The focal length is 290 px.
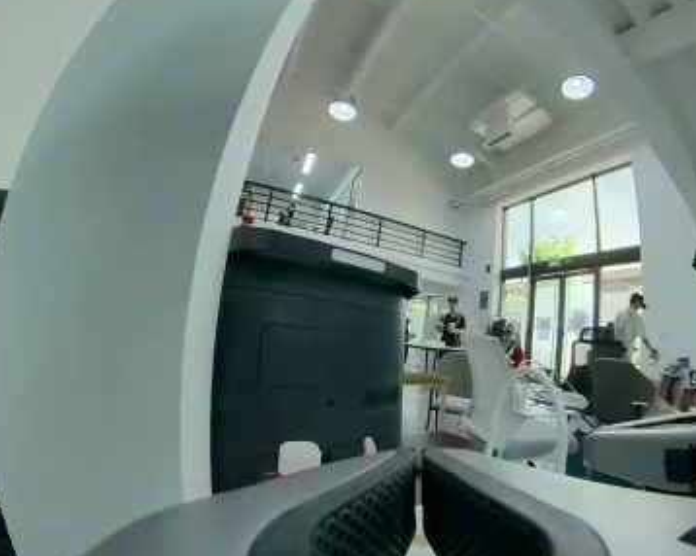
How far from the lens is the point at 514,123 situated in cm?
448.6

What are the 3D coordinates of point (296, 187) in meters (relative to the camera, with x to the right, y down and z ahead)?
(-1.080, -1.854, 6.093)

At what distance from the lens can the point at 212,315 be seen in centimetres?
42.5

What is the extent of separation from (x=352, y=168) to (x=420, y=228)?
196.8 centimetres

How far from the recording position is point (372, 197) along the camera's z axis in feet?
20.136

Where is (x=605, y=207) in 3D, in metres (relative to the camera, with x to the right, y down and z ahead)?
(4.487, -1.446, 3.980)

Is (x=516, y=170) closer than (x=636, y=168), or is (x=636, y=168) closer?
(x=636, y=168)

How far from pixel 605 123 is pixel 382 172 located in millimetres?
4325

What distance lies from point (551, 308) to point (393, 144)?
4.732m

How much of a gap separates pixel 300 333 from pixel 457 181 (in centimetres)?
705.8

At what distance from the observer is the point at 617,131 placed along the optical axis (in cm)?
324.7

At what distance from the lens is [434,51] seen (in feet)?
12.848

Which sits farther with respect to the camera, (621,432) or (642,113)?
(642,113)

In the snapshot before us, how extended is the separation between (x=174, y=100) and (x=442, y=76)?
17.798 feet

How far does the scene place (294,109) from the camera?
214.13 inches

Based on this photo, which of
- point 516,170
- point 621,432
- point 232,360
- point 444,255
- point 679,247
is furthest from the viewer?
point 444,255

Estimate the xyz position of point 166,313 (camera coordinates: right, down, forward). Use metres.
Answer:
(-0.154, 0.027, 0.238)

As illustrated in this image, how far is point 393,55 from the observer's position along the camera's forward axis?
419.1cm

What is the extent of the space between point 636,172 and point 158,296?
5.987 meters

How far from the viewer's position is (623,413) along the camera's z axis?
105.3cm

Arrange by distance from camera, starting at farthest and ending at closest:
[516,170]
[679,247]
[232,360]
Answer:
[516,170], [679,247], [232,360]

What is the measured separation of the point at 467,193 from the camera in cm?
646.7
